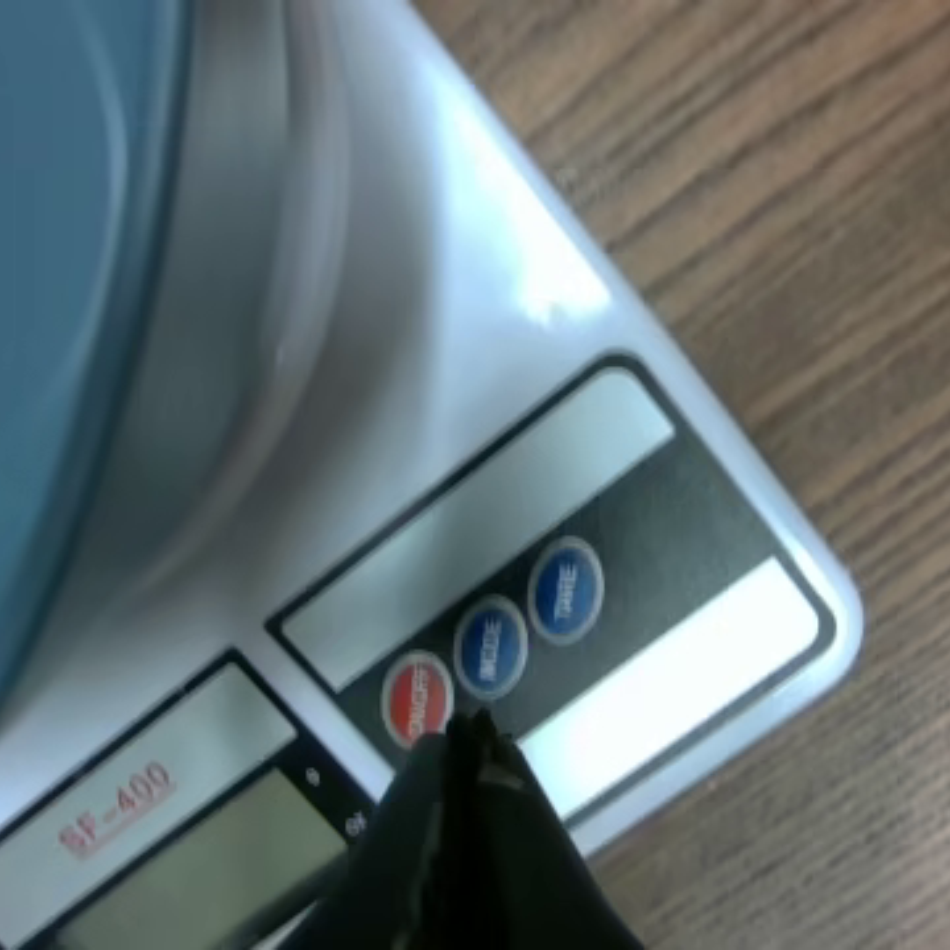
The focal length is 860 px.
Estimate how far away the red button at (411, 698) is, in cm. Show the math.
Actual size ≈ 1.1 cm
Opposite edges: (382, 712), (449, 681)
Size in the image = √((449 - 382)² + (712 - 681)²) = 74 px
Depth = focal length × actual size / size in the image = 860 × 1.1 / 74 = 12.8 cm
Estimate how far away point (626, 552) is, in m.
0.126
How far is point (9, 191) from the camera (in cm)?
11.4
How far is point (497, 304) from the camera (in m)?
0.121
